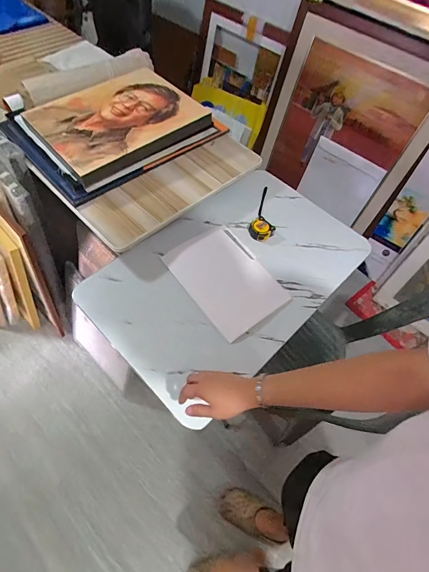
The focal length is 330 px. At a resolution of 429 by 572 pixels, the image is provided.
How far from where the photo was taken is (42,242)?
1199 millimetres

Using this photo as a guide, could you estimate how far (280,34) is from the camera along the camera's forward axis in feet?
5.386

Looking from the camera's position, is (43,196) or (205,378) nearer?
(205,378)

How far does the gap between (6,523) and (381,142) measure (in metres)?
2.179

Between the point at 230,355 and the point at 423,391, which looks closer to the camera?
the point at 423,391

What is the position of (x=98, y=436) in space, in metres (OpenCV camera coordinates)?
(-0.454, 0.589, 1.292)

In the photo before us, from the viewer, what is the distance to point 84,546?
1.121 m

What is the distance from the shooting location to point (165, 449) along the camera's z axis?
4.209 feet

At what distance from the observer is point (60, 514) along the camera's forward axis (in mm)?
1167

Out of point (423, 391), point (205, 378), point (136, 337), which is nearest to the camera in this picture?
point (423, 391)

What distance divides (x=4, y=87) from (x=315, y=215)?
117.6cm

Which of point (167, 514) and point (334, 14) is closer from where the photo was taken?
point (167, 514)

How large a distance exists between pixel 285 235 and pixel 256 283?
7.90 inches

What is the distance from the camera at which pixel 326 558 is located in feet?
1.313

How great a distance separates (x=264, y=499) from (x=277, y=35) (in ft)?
6.871

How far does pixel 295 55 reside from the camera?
1.545 metres

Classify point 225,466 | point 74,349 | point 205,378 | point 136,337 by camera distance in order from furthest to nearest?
point 74,349 → point 225,466 → point 136,337 → point 205,378

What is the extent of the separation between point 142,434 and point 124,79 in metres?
1.292

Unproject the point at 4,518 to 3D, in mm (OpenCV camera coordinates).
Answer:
(-728, 805, 1148)

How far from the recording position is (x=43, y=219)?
3.897ft

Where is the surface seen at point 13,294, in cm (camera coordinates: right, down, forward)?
(-84.5, 3.6, 137.9)

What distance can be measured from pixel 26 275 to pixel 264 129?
4.772 ft

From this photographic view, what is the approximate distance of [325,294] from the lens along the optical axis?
36.70 inches
